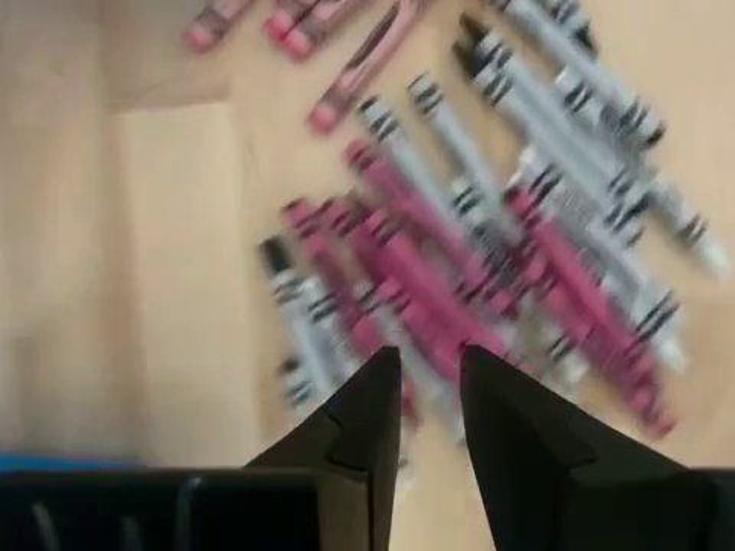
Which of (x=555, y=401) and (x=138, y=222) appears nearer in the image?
(x=555, y=401)

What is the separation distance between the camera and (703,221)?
0.17 meters

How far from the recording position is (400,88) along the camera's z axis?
0.577 ft

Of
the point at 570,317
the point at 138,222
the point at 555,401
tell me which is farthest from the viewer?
the point at 138,222

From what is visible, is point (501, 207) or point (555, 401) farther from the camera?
point (501, 207)

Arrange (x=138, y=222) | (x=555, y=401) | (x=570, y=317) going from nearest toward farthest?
(x=555, y=401) → (x=570, y=317) → (x=138, y=222)

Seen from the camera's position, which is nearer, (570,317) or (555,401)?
(555,401)

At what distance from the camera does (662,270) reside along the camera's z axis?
171 millimetres

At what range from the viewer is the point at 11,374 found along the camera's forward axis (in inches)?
7.51

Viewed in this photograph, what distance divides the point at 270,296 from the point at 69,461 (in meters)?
0.10

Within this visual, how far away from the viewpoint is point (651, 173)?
0.544 ft

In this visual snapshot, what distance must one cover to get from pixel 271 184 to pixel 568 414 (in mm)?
137

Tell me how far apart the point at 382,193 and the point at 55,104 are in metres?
0.12

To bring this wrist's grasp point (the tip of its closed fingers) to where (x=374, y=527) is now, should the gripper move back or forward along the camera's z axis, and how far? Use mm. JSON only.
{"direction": "back", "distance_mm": 39}

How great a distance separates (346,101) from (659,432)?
0.16 metres

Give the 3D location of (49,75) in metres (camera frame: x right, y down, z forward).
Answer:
(-0.115, -0.073, 0.185)

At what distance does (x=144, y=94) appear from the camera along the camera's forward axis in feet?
0.60

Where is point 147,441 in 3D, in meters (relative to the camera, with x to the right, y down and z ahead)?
(-0.082, 0.062, 0.188)

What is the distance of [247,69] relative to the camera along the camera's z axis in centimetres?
17.9

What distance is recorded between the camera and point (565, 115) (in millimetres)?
166

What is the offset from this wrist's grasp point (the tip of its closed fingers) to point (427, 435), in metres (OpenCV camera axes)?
(0.006, 0.039, 0.070)

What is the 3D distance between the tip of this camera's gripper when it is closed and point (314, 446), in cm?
5.0

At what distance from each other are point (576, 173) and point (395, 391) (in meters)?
0.12

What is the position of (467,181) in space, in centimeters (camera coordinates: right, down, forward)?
(3.5, -3.2, 17.0)

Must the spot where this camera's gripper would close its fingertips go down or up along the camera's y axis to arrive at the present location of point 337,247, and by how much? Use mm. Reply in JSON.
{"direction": "up", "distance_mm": 29}

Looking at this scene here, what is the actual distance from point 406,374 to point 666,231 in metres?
0.10

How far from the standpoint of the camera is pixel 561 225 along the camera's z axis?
0.17 metres
